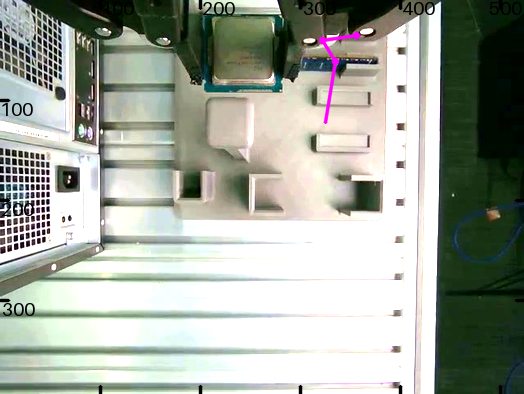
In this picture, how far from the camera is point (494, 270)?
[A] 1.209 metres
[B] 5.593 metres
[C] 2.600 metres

A

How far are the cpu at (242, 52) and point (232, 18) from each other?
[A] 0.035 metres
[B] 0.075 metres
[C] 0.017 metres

C

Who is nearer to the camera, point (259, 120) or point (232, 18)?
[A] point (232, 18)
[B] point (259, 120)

A

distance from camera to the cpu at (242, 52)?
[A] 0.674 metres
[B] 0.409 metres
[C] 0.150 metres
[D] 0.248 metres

C

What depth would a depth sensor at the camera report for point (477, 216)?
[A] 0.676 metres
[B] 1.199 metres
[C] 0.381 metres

B

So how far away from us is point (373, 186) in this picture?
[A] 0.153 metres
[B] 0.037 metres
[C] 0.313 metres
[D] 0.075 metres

C

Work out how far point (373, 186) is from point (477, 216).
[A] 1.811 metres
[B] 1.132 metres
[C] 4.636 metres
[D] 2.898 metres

B

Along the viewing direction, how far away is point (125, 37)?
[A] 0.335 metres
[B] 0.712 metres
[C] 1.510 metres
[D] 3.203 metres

A

